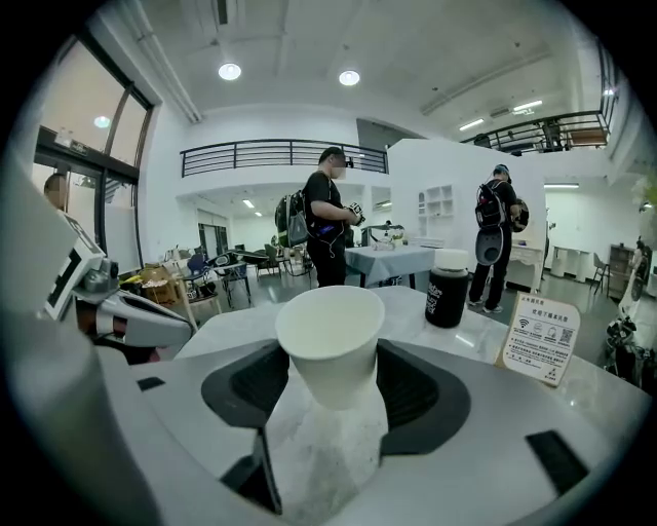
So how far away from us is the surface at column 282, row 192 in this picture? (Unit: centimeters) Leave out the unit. 417.6
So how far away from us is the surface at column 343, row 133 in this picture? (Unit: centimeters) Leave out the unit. 380.2
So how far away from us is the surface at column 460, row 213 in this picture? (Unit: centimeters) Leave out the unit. 244.2
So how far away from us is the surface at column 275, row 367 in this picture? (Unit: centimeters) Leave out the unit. 7.4
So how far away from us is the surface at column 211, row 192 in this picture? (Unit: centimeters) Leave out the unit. 326.4
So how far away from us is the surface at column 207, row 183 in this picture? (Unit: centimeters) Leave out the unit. 298.7
